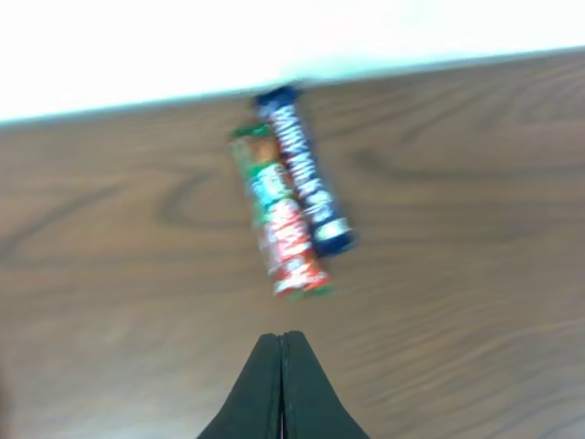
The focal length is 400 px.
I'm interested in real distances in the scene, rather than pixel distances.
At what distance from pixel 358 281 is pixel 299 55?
18.7cm

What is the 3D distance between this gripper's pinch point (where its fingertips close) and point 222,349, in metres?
0.214

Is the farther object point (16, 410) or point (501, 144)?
point (501, 144)

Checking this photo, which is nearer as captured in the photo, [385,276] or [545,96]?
[385,276]

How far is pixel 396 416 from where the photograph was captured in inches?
11.53

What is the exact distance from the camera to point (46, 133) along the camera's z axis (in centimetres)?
32.1

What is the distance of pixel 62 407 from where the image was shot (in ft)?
0.911

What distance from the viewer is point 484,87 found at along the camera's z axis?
356mm

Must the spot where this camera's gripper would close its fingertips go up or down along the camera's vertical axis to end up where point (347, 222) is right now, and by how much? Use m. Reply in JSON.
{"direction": "up", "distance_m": 0.032}

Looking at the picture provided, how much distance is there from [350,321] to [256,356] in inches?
9.27

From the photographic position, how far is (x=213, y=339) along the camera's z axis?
295 mm

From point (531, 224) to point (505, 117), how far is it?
96mm

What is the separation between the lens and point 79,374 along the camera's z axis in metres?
0.283

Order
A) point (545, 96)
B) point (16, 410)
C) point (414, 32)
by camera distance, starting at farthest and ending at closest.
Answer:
point (545, 96)
point (414, 32)
point (16, 410)

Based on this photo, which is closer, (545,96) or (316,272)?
(316,272)

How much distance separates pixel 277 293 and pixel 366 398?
101mm

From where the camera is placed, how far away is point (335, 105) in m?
0.343

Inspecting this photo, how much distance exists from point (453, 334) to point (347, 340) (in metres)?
0.082

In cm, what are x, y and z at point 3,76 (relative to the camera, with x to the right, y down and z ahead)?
(-21.3, -10.5, 27.9)

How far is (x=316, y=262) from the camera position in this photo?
0.301 m

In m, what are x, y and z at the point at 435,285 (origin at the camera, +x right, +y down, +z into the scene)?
(0.112, 0.052, 0.315)

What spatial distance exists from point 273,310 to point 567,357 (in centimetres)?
22.8

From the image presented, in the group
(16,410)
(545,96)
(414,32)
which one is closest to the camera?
(16,410)

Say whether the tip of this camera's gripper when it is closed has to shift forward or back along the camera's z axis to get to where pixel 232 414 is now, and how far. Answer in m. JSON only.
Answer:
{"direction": "back", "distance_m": 0.034}

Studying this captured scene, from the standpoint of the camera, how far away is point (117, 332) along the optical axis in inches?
11.48

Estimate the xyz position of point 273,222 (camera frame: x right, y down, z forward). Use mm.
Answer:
(-14, 2, 290)

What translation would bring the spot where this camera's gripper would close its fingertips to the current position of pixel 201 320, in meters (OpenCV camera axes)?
(-0.065, 0.042, 0.203)
